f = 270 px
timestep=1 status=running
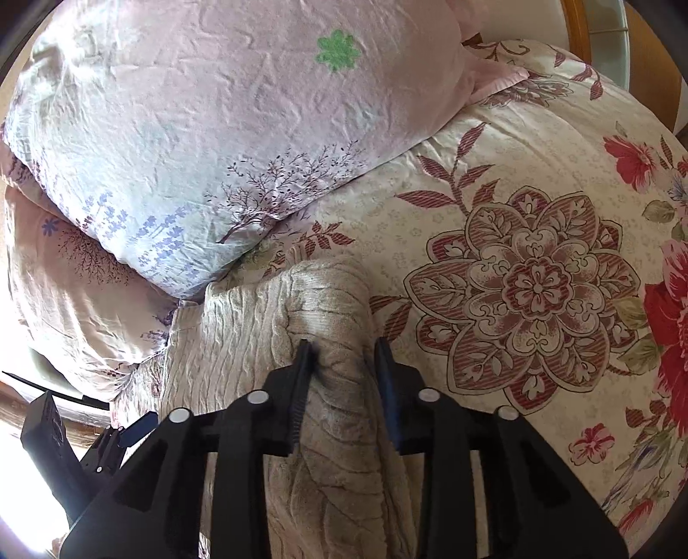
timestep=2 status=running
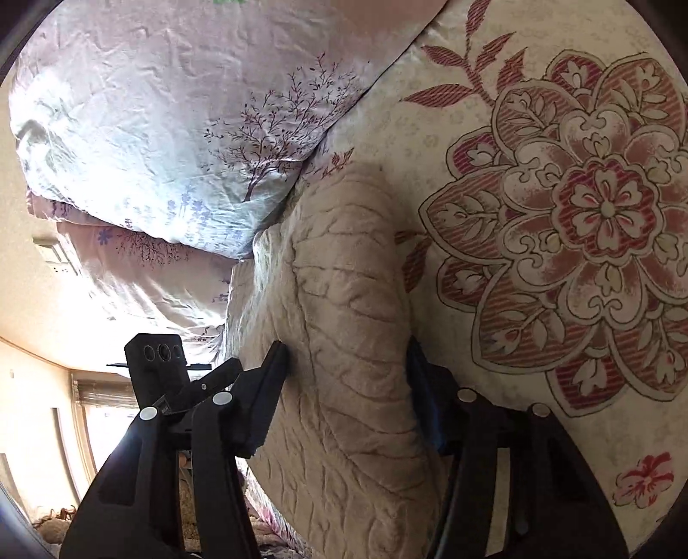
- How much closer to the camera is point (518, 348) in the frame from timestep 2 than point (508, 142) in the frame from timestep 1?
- 7.1 centimeters
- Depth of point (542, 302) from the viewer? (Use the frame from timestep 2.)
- 6.9 centimeters
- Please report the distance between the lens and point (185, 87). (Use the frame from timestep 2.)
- 8.7 centimeters
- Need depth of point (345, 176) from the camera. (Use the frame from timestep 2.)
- 10.5 centimeters
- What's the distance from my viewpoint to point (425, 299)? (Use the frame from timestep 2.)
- 10.8 centimeters
